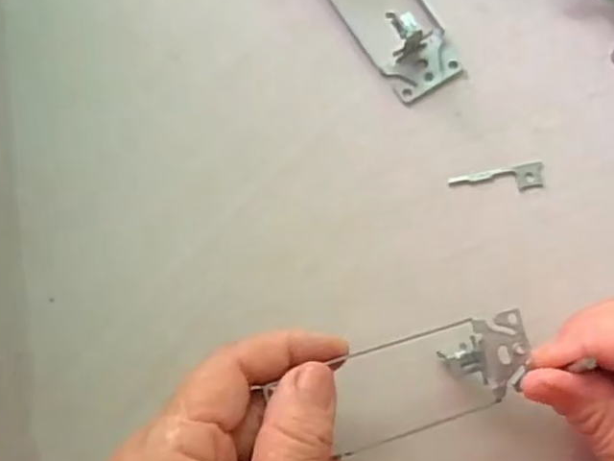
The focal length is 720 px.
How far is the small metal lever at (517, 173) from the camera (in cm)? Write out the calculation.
Opposite edges: (448, 187), (544, 170)
Actual size ≈ 4.3 cm
Apparent size = √((544 - 448)² + (187 - 170)²) = 97 px
Distance = focal length · actual size / apparent size = 720 · 4.3 / 97 = 31.9 cm
